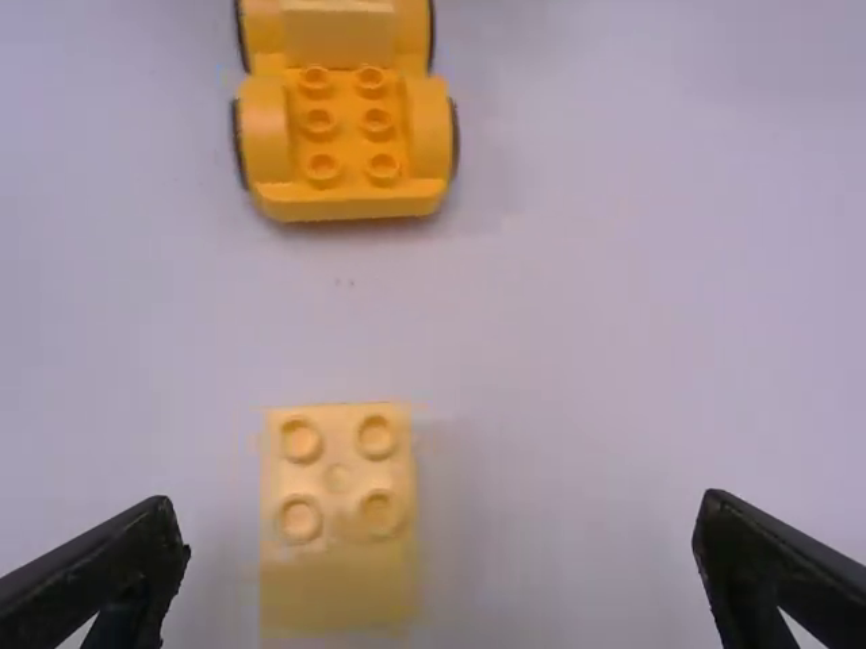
Q: Determine the left-right offset of the loose brick from the fingertips. I need it in cm.
A: Estimate: 2.0 centimeters left.
Q: please estimate depth for the loose brick
I need it in cm.
A: It's roughly 10.5 centimeters from the lens.
